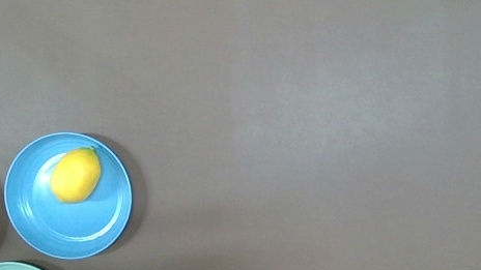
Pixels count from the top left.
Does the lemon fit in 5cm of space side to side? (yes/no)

no

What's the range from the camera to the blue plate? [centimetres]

approx. 63.6cm

